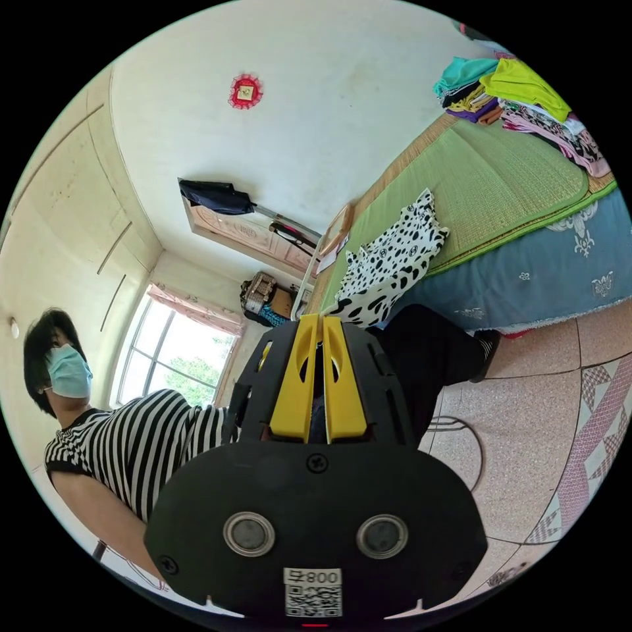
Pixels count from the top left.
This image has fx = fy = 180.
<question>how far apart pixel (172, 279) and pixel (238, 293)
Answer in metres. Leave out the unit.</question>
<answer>1.39</answer>
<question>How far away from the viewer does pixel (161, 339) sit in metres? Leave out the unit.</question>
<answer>2.80</answer>
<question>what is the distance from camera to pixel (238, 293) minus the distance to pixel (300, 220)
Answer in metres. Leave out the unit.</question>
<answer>1.67</answer>
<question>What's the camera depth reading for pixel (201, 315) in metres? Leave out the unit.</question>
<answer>2.93</answer>
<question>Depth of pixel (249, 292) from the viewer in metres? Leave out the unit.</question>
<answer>2.59</answer>
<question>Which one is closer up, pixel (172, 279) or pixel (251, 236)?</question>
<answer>pixel (251, 236)</answer>
